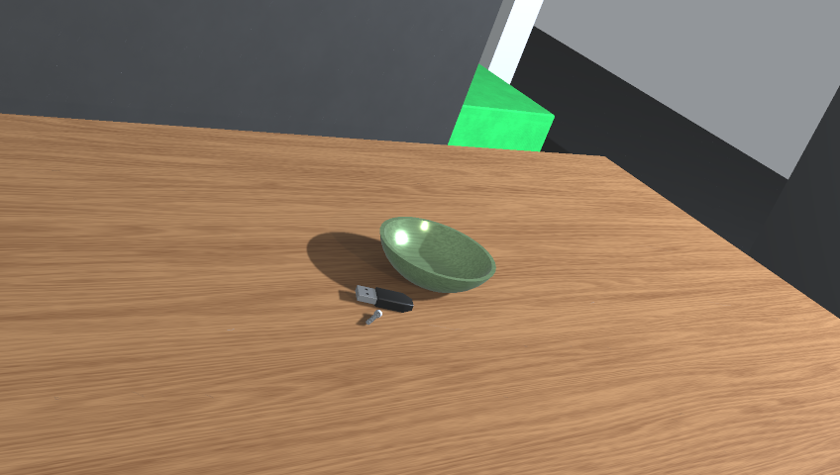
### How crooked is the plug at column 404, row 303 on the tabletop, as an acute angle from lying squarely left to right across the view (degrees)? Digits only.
9

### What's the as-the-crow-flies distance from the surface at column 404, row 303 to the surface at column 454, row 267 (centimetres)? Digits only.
8

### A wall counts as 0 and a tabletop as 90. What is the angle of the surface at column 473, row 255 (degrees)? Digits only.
30

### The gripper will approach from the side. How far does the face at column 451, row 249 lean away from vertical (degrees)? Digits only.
40

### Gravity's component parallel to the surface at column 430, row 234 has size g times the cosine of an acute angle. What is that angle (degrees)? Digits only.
32

